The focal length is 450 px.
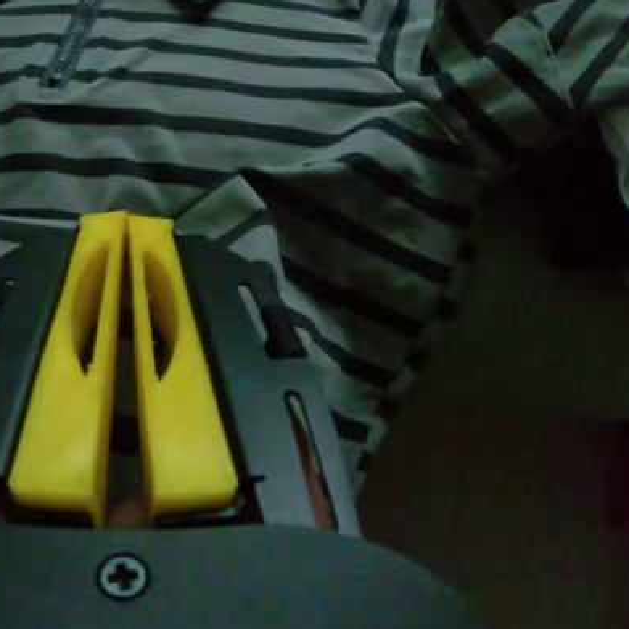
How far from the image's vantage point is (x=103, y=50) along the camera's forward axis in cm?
23.2

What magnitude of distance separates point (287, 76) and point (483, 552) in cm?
30.0

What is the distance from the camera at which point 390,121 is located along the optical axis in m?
0.25

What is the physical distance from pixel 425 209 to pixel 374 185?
1.32 inches

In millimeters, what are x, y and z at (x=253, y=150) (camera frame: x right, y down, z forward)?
(-31, -90, 238)

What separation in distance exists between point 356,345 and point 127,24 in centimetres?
25.5

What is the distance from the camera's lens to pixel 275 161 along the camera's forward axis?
239mm

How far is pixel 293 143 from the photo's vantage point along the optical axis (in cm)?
24.5

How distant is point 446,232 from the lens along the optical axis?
0.25 m

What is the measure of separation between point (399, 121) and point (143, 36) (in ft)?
0.58

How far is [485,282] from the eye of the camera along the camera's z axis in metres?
0.27

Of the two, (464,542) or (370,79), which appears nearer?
(464,542)

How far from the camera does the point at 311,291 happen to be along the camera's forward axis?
0.741 ft

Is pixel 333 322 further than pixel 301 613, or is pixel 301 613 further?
pixel 333 322

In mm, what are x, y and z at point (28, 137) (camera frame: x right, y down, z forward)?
(-155, -98, 200)

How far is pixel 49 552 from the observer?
1.83 inches

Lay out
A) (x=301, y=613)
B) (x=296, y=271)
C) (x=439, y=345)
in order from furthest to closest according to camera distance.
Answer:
(x=439, y=345), (x=296, y=271), (x=301, y=613)

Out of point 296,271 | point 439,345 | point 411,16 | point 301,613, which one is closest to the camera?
point 301,613

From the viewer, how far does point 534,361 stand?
28.2 cm

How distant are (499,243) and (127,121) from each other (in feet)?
0.77

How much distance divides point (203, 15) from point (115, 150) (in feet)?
0.45

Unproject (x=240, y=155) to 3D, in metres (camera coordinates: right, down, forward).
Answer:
(-0.038, -0.087, 0.235)

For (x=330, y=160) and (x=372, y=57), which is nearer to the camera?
(x=330, y=160)
